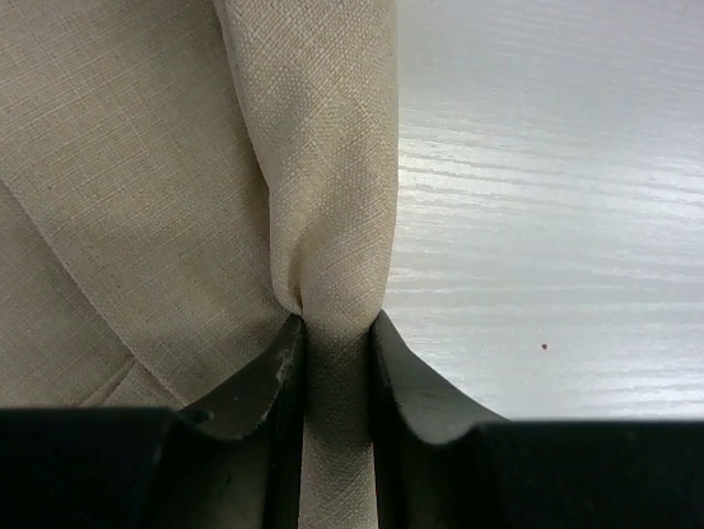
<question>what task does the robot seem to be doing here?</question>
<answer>handling or folding fabric</answer>
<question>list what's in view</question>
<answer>beige cloth, black gripper fingers, white wood-grain surface, small reddish speck</answer>
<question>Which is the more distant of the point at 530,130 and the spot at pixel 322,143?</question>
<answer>The point at 530,130.</answer>
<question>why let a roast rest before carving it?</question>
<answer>so it keeps more of its juices</answer>
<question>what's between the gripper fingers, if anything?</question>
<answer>a bunched fold of beige cloth</answer>
